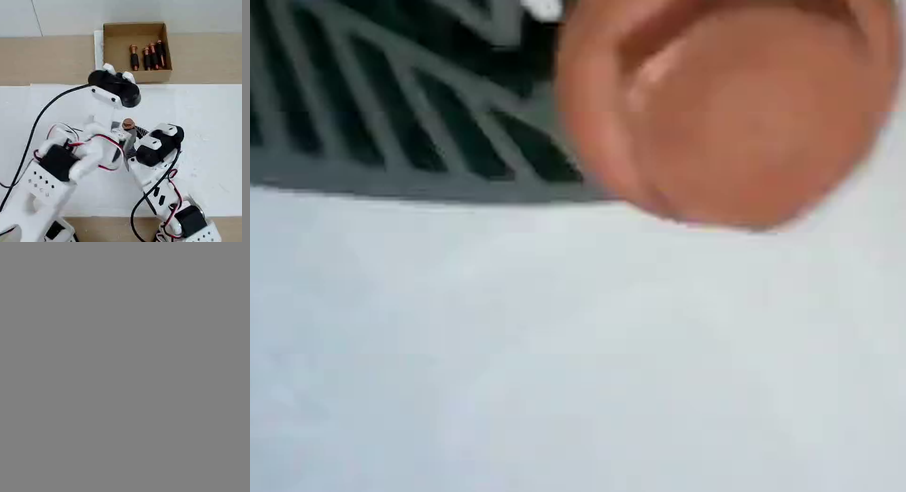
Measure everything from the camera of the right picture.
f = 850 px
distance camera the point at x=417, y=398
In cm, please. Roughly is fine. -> 27 cm
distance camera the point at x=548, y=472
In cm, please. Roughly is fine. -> 26 cm
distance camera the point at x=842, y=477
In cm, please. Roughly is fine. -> 26 cm
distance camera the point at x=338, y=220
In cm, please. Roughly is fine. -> 28 cm
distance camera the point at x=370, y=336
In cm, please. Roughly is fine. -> 27 cm
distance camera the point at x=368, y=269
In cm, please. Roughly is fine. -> 27 cm
